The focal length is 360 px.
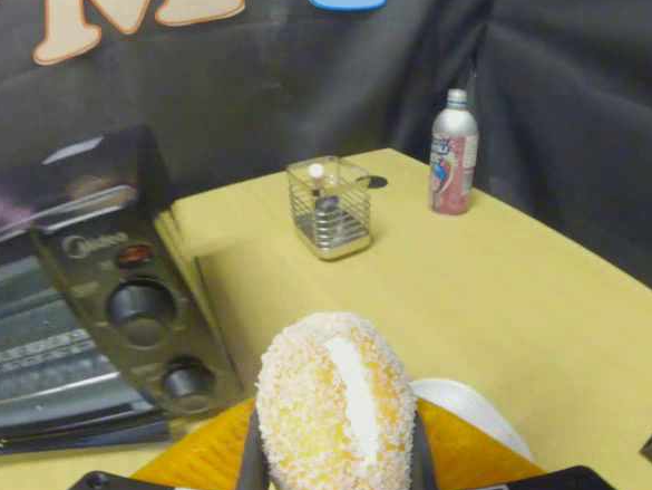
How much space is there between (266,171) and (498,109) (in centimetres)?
59.7

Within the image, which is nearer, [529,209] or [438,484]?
[438,484]

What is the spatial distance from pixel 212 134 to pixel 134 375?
1.697 feet

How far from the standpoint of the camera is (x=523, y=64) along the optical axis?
0.664m

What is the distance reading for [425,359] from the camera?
281 mm

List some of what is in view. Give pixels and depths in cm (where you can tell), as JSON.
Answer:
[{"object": "round bun", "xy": [334, 420], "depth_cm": 9.7}, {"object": "wire holder", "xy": [329, 207]}, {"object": "black toaster oven", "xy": [65, 313]}, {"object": "white plate", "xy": [477, 410], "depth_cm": 21.5}, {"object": "yellow table", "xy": [512, 313], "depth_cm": 32.2}]

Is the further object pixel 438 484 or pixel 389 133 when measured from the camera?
pixel 389 133

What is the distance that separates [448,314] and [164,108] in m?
0.547

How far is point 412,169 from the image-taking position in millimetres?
634

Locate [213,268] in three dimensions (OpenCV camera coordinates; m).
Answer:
(-0.129, 0.030, 0.402)

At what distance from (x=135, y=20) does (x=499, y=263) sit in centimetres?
66.3

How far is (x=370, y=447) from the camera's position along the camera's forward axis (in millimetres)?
90

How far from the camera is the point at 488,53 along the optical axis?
2.378 feet

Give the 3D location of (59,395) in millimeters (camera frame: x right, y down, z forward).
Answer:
(-205, 126, 198)

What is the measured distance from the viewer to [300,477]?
90 millimetres

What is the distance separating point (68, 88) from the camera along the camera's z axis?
16.64 inches

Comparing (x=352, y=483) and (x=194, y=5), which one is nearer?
(x=352, y=483)

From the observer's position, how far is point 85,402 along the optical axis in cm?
20.0
